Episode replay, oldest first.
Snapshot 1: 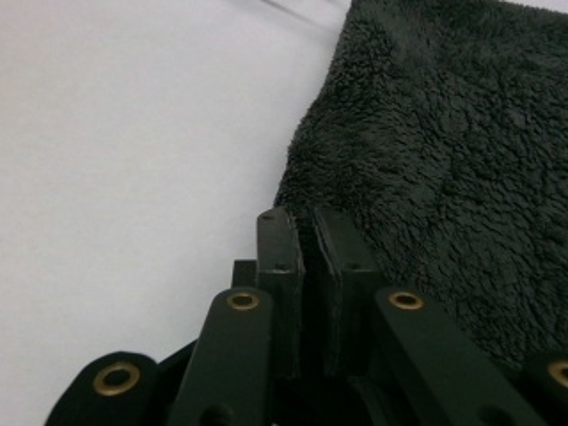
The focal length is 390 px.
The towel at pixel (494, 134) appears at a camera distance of 16 cm.
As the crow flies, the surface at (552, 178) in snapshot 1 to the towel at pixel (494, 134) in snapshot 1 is 3 cm.
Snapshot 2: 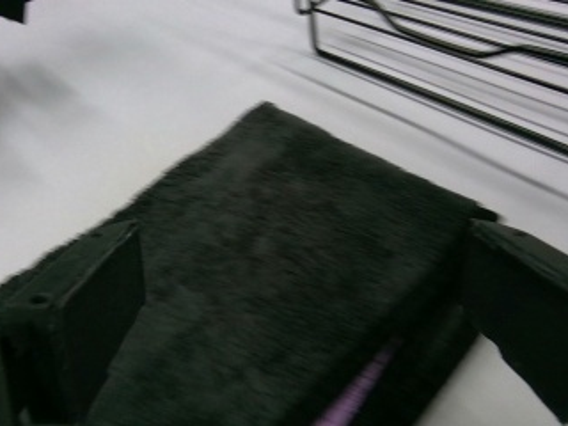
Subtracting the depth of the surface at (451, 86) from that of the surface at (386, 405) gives -11 cm.
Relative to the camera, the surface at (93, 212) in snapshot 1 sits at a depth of 15 cm.
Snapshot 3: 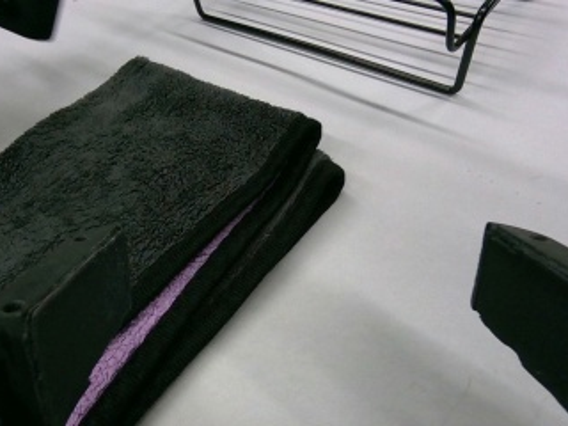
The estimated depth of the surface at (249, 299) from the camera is 15 cm.
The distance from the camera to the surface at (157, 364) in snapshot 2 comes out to 14 cm.
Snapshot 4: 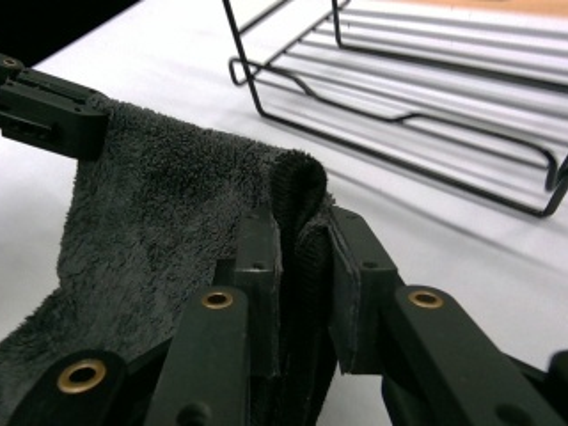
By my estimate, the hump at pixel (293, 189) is 9 cm from the camera.
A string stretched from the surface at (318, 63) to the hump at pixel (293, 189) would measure 27 cm.
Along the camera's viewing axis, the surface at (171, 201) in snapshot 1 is 15 cm out.
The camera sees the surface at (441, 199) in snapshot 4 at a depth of 21 cm.
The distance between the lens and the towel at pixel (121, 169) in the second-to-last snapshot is 17 cm.
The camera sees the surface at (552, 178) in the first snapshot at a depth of 15 cm.
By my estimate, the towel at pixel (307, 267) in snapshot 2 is 15 cm from the camera.
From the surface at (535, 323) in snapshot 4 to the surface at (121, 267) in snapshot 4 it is 18 cm.
